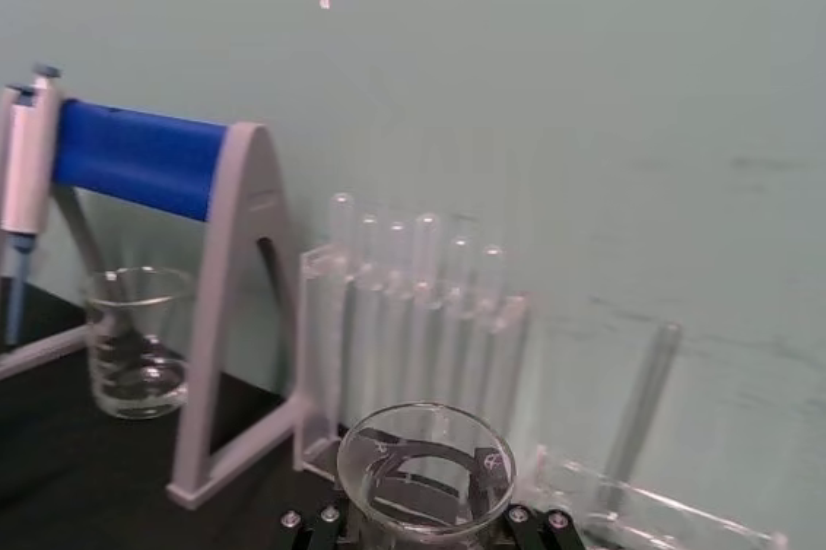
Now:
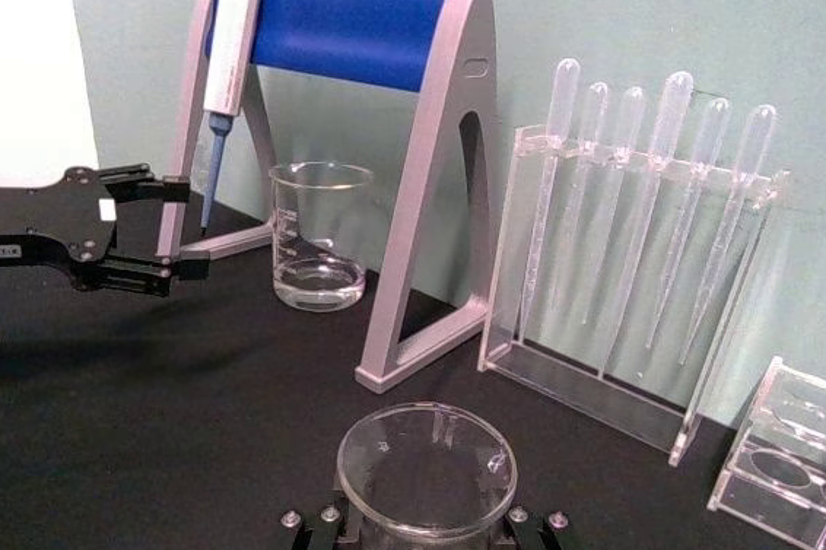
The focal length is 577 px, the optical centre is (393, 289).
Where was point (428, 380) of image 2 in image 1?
[244, 486]
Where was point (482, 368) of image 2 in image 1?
[298, 468]
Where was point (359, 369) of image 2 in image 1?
[170, 487]
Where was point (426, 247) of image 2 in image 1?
[252, 344]
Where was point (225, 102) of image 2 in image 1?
[26, 221]
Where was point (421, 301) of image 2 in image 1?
[249, 397]
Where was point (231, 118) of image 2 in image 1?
[33, 236]
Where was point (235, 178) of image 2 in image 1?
[64, 270]
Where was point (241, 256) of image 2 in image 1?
[58, 362]
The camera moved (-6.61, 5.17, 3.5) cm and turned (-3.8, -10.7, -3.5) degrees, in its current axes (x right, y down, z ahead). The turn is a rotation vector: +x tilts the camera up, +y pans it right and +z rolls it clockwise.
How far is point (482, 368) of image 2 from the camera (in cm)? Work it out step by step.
Same point in image 1: (298, 468)
Lens distortion: small
Corrected for the turn = (298, 468) rotated by (3.8, 10.7, 3.5) degrees = (398, 422)
Shift in x = 398 − 482 = -84 px
Pixels from centre = 398 − 393 = 5 px
Depth = (focal length × move right − pixels from centre × move ahead) ÷ shift = (577 × (-6.61) − 5 × 3.5) ÷ (-84) = (-3813.97 − 17.5) ÷ (-84) = -3831.47 ÷ (-84) = 45.6 cm
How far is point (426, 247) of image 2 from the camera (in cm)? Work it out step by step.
Same point in image 1: (252, 344)
Lens distortion: small
Corrected for the turn = (252, 344) rotated by (3.8, 10.7, 3.5) degrees = (361, 299)
Shift in x = 361 − 426 = -65 px
Pixels from centre = 361 − 393 = -32 px
Depth = (focal length × move right − pixels from centre × move ahead) ÷ shift = (577 × (-6.61) − (-32) × 3.5) ÷ (-65) = (-3813.97 − (-112)) ÷ (-65) = -3701.97 ÷ (-65) = 57.0 cm
